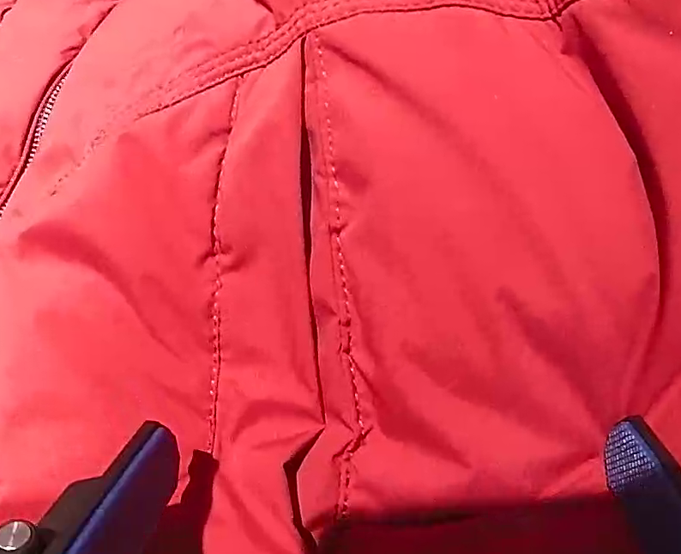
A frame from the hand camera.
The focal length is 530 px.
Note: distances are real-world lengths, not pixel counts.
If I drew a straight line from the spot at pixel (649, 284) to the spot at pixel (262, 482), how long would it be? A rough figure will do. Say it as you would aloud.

ten centimetres

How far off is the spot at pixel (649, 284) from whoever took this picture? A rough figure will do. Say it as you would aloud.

ten centimetres

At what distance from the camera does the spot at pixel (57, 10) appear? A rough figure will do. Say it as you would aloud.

twenty-four centimetres

